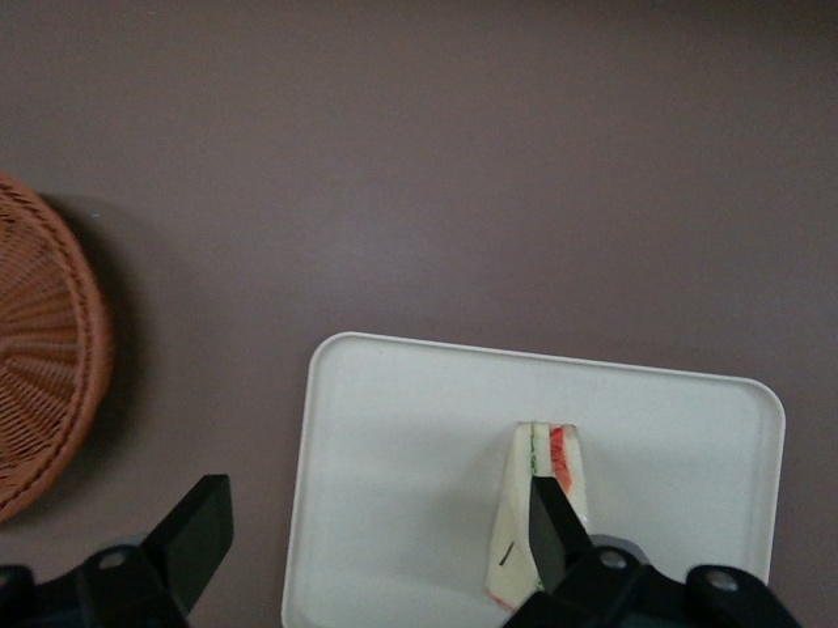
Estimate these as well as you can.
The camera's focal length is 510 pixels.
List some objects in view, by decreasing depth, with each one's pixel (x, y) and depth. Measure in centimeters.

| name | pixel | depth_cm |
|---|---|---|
| brown wicker basket | [56, 342] | 41.9 |
| white tray | [405, 444] | 41.5 |

